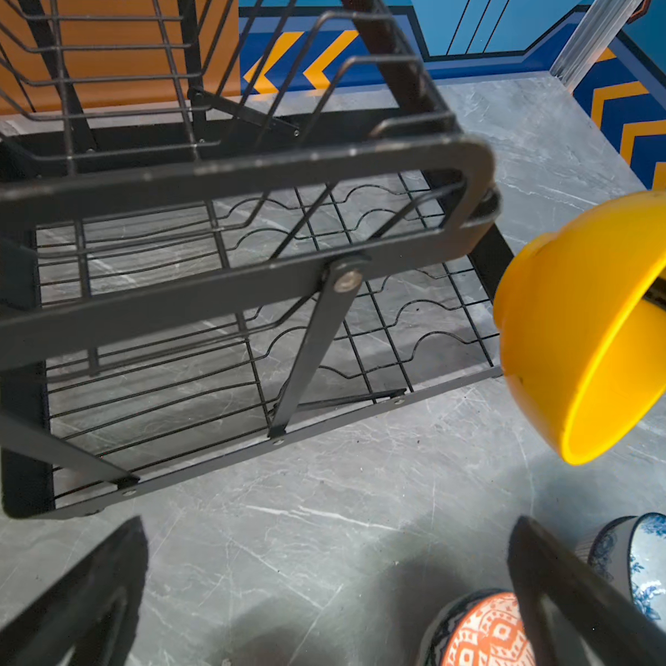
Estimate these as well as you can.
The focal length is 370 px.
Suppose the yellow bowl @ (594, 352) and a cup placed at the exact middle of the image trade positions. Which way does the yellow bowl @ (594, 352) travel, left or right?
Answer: left
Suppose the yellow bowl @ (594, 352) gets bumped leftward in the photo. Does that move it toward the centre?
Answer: yes
